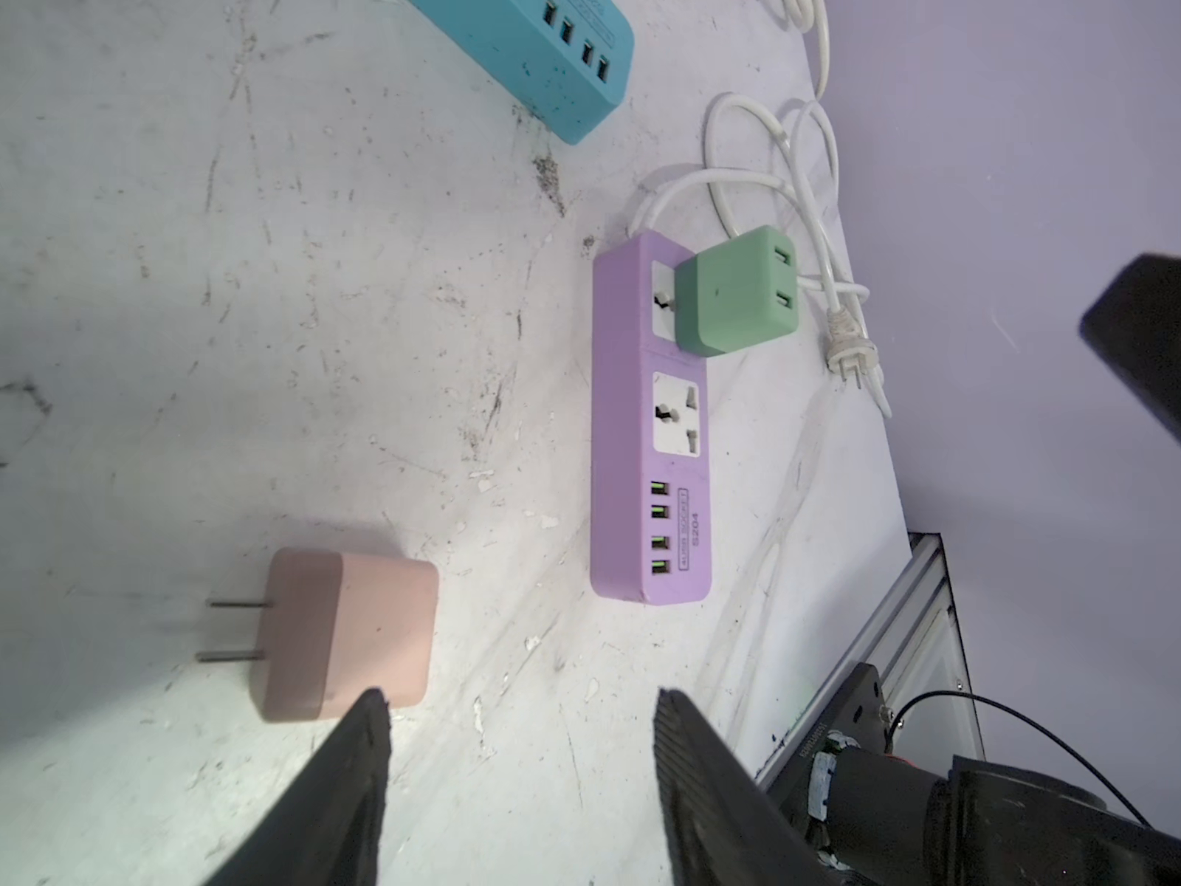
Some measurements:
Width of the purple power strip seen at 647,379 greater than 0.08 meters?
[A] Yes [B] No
[B]
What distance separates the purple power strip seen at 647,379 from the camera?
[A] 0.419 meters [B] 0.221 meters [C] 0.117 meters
[B]
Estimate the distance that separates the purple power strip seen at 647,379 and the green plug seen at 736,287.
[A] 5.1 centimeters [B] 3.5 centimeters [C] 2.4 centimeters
[A]
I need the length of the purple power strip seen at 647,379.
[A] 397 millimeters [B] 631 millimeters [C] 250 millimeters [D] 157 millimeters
[D]
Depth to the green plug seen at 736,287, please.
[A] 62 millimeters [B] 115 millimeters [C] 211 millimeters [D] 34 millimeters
[C]
